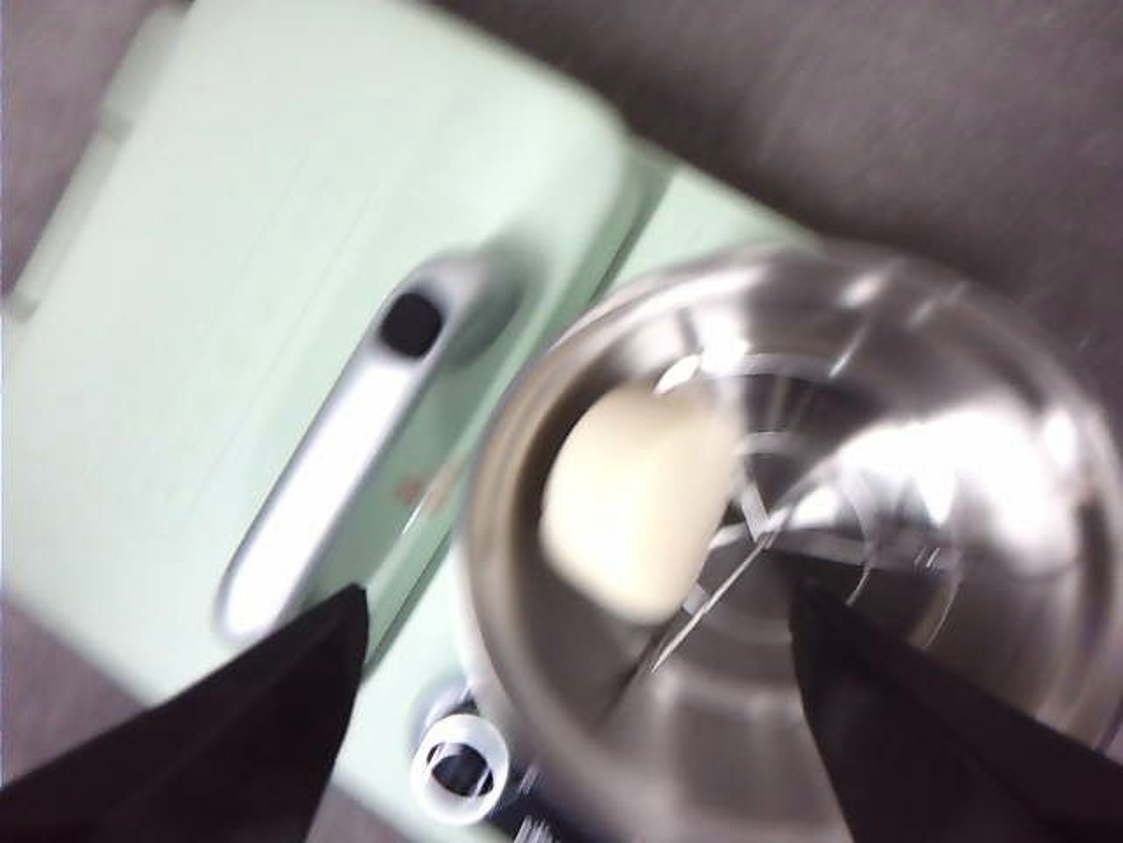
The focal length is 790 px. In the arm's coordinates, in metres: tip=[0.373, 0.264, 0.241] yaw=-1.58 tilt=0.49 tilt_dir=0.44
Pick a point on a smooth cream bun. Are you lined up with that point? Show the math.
Smooth cream bun: at (636, 501)
Spot straight below the gripper: (651, 555)
Offset right in the picture ≈ -0.003 m
Offset up in the picture ≈ 0.014 m
Picture right, in the arm's axes = (cos(yaw), sin(yaw)) = (cos(-1.58), sin(-1.58)) = (-0.009, -1.000)
Picture up, in the arm's axes = (-sin(yaw), cos(yaw)) = (1.000, -0.009)
Move = offset right × picture right + offset up × picture up = -0.003 × (-0.009, -1.000) + 0.014 × (1.000, -0.009) = (0.014, 0.003) m
New position = tip + move = (0.373, 0.264) + (0.014, 0.003) = (0.387, 0.267) m
Distance to move = √(0.014² + 0.003²) = 0.014 m
Lined up (within 0.02 m)? 0.014 < 0.02, so yes
